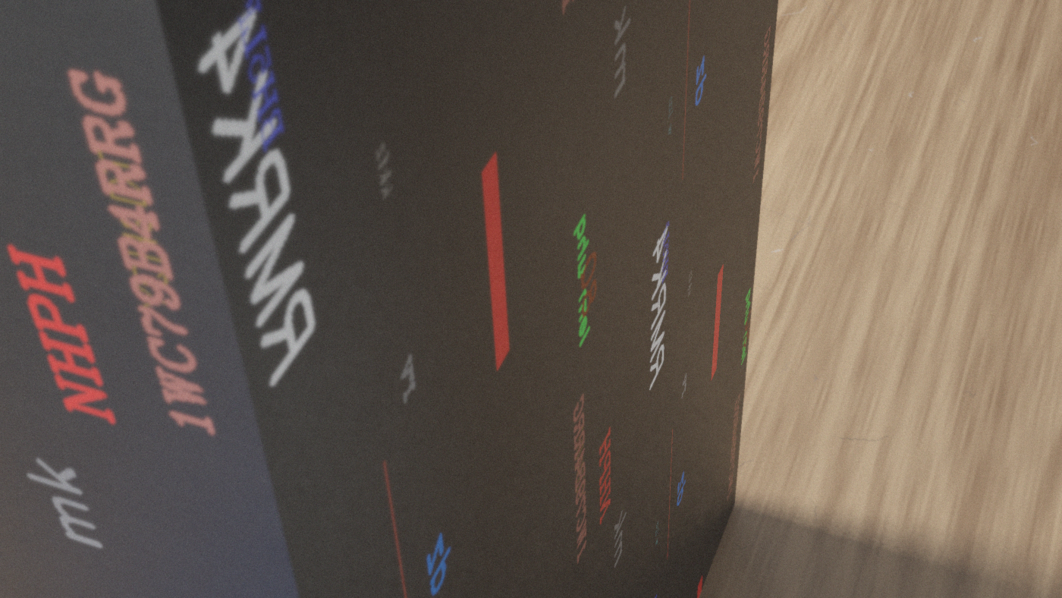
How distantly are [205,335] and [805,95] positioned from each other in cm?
44.9

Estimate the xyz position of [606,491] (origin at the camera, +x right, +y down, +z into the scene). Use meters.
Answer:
(0.013, 0.033, 0.259)

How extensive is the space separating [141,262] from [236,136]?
0.014 meters

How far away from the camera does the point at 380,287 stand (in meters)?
0.146

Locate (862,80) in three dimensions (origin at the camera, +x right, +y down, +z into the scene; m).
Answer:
(0.122, -0.080, 0.553)

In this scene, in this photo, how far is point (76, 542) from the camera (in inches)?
6.11

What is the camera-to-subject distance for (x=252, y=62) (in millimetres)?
113

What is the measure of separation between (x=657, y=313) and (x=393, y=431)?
0.370ft

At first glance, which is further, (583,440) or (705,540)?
(705,540)

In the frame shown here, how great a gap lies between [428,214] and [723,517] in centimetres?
25.8

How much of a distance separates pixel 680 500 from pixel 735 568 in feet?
0.241

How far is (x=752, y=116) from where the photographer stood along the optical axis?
0.305m

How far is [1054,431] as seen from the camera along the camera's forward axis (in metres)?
0.426

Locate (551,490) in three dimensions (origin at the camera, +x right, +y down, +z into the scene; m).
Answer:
(0.003, 0.029, 0.225)

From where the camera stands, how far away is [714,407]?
342mm

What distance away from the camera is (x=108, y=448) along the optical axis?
0.460 ft

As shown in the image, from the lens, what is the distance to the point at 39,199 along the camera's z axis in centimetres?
11.9

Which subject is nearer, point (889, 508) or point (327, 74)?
point (327, 74)

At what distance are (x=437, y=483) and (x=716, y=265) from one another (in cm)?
14.2

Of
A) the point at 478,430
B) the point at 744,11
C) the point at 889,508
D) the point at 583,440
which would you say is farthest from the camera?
the point at 889,508

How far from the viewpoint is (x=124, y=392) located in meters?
0.133

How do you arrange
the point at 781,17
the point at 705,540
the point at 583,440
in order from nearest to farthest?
the point at 583,440, the point at 705,540, the point at 781,17
